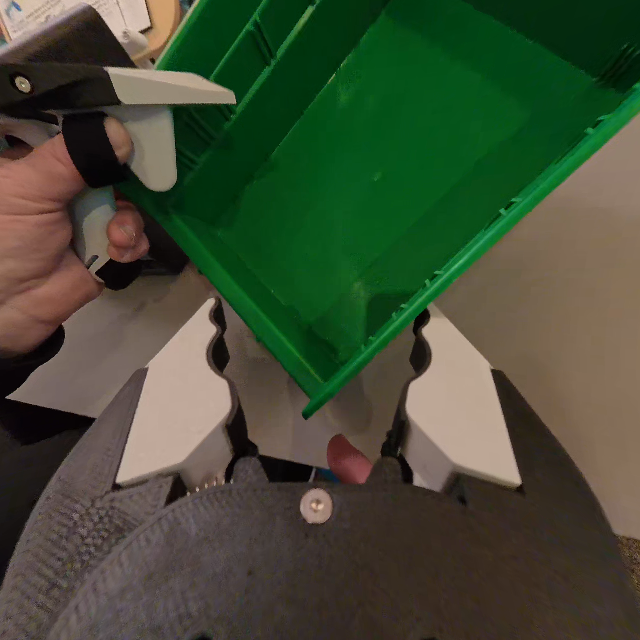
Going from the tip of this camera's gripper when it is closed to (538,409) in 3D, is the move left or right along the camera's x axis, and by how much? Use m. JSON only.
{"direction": "right", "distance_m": 0.134}

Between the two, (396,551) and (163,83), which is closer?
(396,551)

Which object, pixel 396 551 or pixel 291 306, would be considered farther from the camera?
pixel 291 306

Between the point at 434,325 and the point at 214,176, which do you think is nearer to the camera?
the point at 434,325

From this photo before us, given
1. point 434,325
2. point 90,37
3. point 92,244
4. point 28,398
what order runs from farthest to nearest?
point 28,398, point 90,37, point 92,244, point 434,325

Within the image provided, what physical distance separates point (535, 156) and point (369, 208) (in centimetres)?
10.5

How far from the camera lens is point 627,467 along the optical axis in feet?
0.463

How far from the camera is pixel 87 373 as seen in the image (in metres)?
0.322

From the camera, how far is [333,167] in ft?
0.706

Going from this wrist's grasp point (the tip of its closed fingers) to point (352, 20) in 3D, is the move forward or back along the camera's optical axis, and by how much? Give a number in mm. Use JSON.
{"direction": "forward", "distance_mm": 40}

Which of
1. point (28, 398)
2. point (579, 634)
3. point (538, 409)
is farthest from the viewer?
point (28, 398)

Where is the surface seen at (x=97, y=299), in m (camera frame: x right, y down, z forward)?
(-0.329, -0.030, 0.398)

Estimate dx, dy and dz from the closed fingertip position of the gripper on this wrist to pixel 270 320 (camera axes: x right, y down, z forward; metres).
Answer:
(-0.032, 0.015, 0.019)

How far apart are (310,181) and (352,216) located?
48 mm

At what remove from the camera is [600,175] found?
0.755ft

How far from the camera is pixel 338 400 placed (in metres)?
0.208

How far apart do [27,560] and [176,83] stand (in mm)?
205

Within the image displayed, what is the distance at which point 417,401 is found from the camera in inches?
2.94

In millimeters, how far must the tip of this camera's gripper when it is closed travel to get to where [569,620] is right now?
133

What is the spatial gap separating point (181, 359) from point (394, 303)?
0.151 metres

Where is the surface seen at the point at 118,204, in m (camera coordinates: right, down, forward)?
(-0.145, -0.083, 0.193)

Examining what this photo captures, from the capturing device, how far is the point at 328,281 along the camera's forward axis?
8.51 inches

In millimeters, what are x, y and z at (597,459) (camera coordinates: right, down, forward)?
(151, 76, 146)

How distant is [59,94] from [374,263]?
0.648 ft

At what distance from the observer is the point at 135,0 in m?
0.376

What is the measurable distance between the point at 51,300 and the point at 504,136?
12.42 inches

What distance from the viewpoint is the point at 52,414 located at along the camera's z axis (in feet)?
1.029
